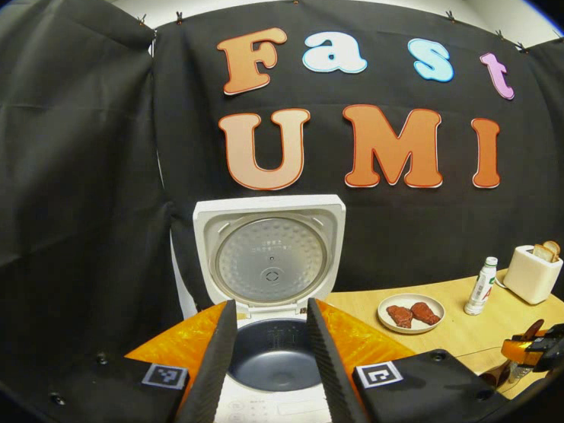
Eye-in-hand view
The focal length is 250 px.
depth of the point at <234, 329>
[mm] 134 millimetres
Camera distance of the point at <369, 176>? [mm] 764 millimetres
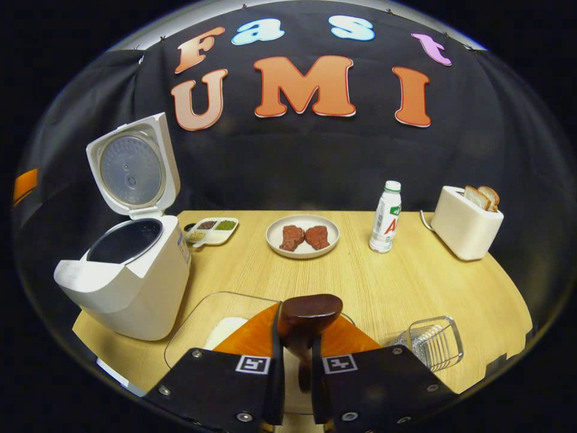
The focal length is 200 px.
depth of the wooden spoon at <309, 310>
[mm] 82 millimetres
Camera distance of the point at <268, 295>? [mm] 357 millimetres
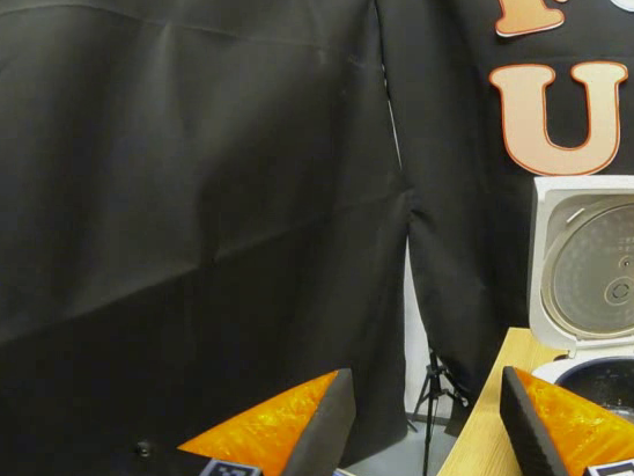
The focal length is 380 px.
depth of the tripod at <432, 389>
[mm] 1181 millimetres
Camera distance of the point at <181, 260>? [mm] 470 millimetres
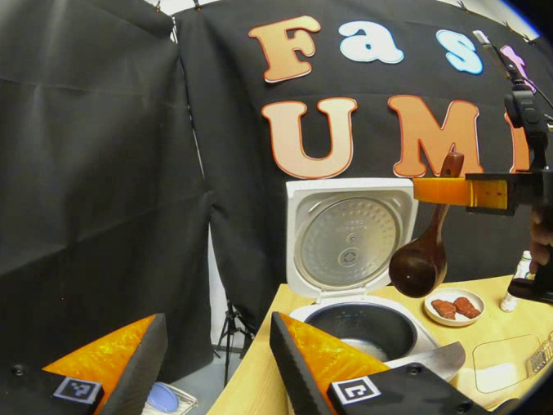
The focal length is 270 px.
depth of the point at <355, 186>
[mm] 397 millimetres
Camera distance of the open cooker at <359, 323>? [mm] 474 millimetres
